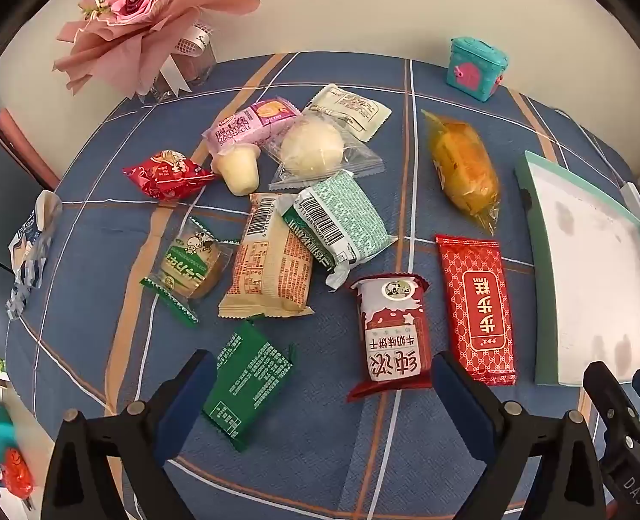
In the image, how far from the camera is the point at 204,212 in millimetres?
227

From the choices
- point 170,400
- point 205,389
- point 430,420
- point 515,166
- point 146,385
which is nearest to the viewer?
point 170,400

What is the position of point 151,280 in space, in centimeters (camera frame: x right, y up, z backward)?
(-14.1, -1.5, -18.7)

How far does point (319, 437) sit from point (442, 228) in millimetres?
186

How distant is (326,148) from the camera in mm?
195

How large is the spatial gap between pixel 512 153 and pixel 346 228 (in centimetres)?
25.3

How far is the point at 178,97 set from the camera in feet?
1.162

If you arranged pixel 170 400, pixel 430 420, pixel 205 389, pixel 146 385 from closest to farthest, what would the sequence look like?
1. pixel 170 400
2. pixel 205 389
3. pixel 430 420
4. pixel 146 385

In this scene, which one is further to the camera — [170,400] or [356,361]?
[356,361]

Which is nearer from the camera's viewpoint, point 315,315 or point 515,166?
point 315,315

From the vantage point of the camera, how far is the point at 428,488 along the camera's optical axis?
0.117 metres

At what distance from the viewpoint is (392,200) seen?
217mm

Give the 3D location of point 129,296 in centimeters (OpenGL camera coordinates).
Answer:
(-17.9, -3.1, -19.8)

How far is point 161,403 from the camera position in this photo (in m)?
0.062

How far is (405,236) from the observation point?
0.661ft

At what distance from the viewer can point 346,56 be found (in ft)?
1.164

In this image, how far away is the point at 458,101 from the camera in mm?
281

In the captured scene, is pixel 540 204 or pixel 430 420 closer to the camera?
pixel 430 420

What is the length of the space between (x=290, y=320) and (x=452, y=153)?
189 millimetres

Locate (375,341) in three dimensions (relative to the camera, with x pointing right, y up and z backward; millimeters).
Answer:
(33, -48, -148)

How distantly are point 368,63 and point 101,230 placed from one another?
0.458 metres

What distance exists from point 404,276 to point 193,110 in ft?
1.230

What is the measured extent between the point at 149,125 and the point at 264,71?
0.687ft
